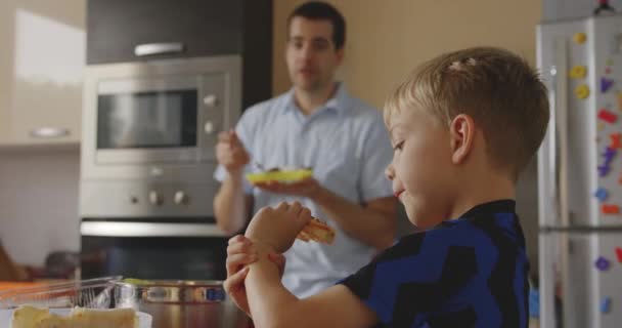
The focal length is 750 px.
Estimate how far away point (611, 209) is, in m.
2.32
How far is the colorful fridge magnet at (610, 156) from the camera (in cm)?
233.0
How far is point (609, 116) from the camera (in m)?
2.34
